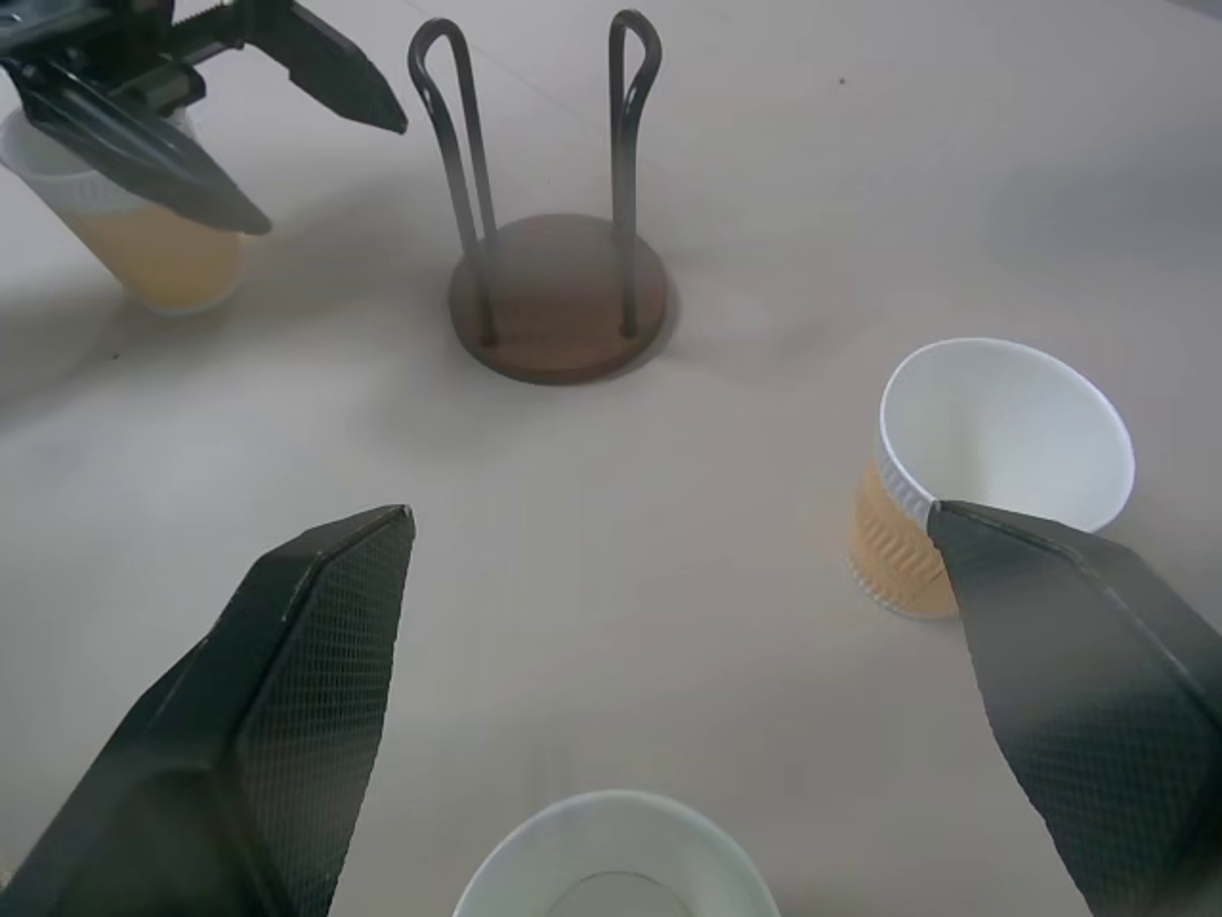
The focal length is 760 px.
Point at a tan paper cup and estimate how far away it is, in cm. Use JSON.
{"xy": [986, 421], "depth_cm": 25.5}
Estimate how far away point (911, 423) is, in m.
0.248
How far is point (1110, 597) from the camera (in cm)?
6.9
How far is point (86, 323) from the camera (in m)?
0.362
